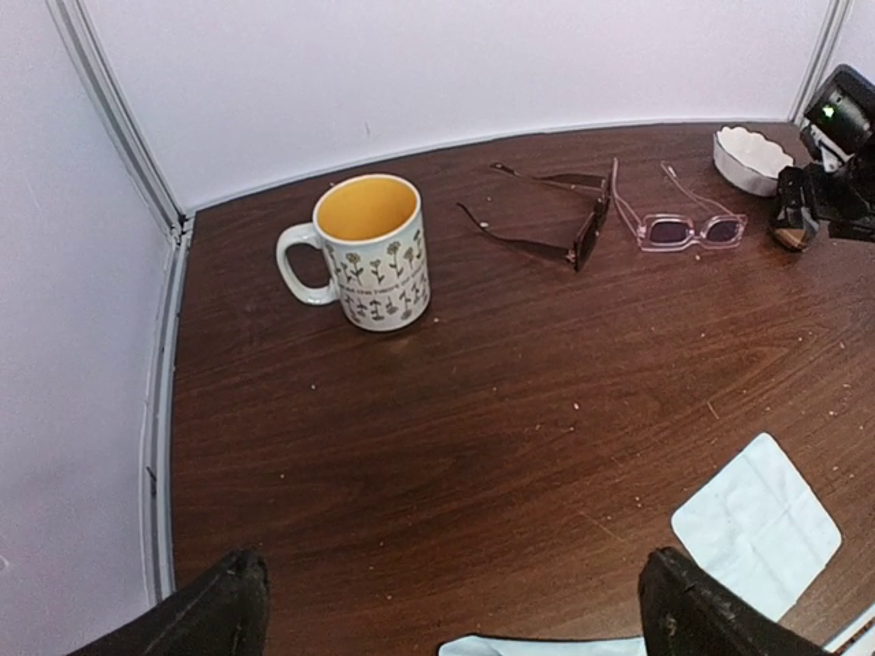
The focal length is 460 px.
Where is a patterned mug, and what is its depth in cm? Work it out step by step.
Pixel: (378, 297)
Endpoints: (343, 182), (358, 325)
Size in the image = sqrt((358 - 343)^2 + (325 - 182)^2) = 144 px
Physical size ≈ 13.0 cm
Distance from the camera = focal length * physical size / size in the image = 460 * 13.0 / 144 = 41.5 cm
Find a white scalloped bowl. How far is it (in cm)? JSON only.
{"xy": [736, 164], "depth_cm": 52.3}
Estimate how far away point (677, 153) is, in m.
0.592
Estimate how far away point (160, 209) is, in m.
0.548
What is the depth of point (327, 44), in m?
0.468
